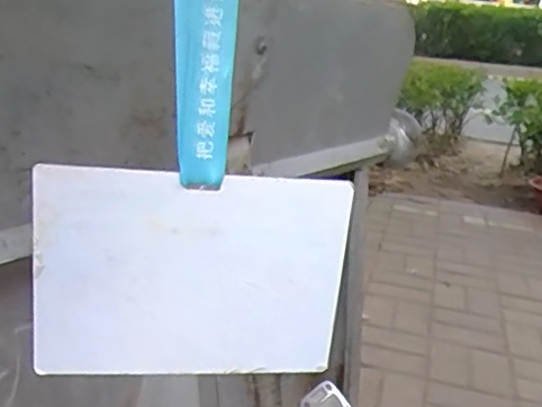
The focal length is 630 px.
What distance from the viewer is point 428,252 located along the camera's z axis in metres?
2.10

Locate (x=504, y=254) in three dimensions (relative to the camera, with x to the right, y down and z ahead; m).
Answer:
(0.798, 0.175, 2.148)

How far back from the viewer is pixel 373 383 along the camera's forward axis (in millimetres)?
1327

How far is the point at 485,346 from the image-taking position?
1.54 metres

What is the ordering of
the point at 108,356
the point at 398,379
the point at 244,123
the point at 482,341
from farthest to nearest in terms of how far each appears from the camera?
1. the point at 482,341
2. the point at 398,379
3. the point at 244,123
4. the point at 108,356

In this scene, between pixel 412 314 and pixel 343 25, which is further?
pixel 412 314

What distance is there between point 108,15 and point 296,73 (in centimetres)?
20.8

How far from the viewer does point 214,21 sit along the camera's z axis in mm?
239

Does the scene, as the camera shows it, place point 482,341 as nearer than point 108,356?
No

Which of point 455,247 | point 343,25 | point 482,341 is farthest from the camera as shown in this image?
point 455,247

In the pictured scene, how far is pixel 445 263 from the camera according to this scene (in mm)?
2035

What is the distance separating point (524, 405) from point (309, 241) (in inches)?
49.47

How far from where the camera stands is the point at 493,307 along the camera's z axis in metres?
1.77

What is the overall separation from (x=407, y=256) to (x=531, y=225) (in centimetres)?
71.4

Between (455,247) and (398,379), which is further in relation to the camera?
(455,247)

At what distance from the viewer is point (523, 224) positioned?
8.096 feet

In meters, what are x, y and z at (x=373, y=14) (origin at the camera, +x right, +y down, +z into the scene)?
(0.093, -0.171, 0.567)

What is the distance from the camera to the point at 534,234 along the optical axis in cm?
233.9

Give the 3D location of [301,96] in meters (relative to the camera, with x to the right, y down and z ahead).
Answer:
(0.027, -0.095, 0.557)

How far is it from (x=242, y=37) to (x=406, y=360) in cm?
118.1

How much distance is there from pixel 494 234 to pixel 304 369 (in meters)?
2.16

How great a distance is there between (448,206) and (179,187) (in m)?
2.50

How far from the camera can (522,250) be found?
2185 millimetres
